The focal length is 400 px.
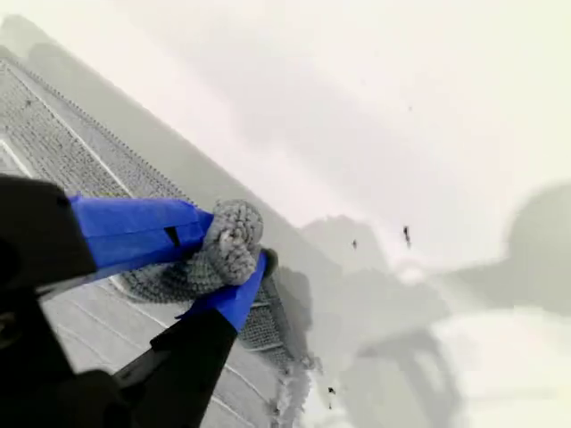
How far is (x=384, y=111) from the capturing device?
0.152m

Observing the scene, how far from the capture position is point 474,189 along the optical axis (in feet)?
0.473

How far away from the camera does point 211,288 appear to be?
123mm

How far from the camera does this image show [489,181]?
14.1 cm

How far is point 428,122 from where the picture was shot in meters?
0.145

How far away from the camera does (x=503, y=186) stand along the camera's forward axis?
0.139m

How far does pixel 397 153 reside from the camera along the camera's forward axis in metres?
0.155

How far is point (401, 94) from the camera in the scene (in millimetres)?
146
